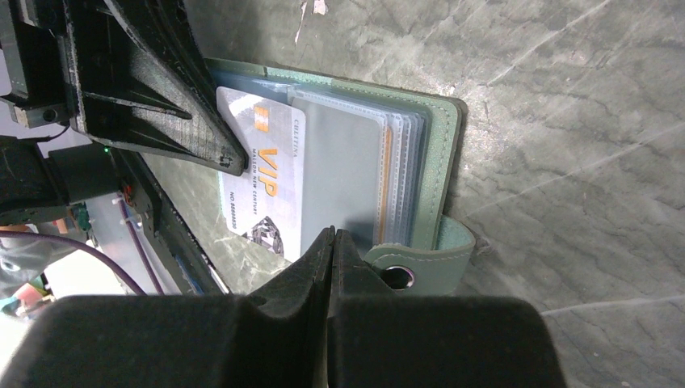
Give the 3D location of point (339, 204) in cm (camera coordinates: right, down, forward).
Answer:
(-0.4, 0.5, 14.9)

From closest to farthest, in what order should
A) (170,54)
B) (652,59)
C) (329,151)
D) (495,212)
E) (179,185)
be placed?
(652,59) < (495,212) < (329,151) < (170,54) < (179,185)

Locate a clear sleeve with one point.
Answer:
(343,174)

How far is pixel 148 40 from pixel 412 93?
12.1cm

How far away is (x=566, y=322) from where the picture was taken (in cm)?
11.1

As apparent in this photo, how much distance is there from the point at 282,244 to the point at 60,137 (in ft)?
1.25

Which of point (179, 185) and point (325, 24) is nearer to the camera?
point (325, 24)

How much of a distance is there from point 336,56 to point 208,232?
22.2cm

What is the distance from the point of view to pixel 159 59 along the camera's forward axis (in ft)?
0.52

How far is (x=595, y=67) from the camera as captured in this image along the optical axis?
0.09 m

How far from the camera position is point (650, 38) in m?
0.08

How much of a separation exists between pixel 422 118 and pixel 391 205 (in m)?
0.03

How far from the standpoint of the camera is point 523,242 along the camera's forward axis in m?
0.11

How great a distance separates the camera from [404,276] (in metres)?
0.11

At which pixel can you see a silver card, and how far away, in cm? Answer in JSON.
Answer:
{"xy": [262, 166], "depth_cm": 17.7}

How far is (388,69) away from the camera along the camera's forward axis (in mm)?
128

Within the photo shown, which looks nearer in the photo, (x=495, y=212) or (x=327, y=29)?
(x=495, y=212)

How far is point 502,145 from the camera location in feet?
0.35

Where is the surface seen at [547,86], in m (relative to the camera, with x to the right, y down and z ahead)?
(0.054, -0.029, 0.094)
